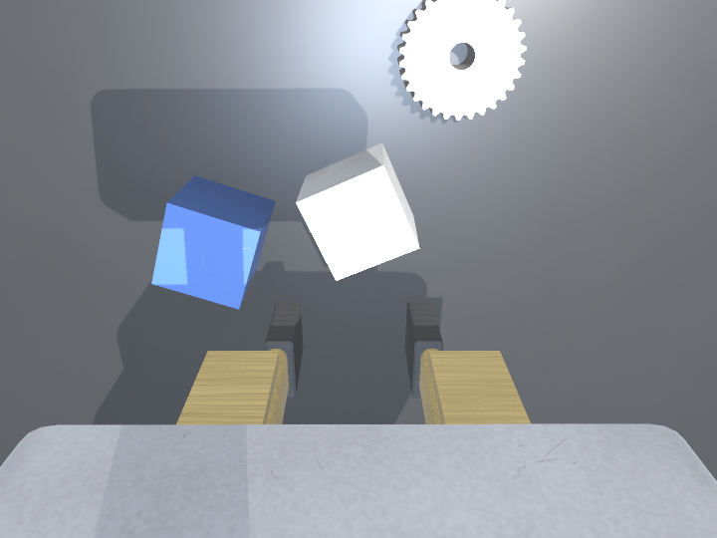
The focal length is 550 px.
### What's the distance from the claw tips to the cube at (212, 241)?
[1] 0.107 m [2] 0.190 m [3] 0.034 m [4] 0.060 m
[4]

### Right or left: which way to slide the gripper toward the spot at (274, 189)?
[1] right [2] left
[2]

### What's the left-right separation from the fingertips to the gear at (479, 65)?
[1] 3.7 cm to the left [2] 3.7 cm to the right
[2]

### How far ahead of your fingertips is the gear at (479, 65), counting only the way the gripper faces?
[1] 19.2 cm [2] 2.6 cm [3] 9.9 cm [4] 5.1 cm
[4]

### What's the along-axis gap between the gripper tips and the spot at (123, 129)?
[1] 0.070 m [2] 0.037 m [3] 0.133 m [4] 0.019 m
[1]

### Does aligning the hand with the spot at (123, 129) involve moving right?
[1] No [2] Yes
[1]

